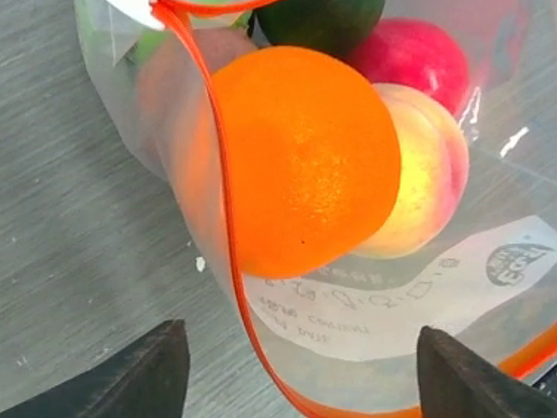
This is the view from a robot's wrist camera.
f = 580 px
Between the spot at (308, 141) and the spot at (476, 185), the one lying at greater depth is the spot at (476, 185).
The camera's distance to the spot at (497, 56) comes out to 0.408 m.
From the lens, the spot at (68, 129) is about 0.320 m away.
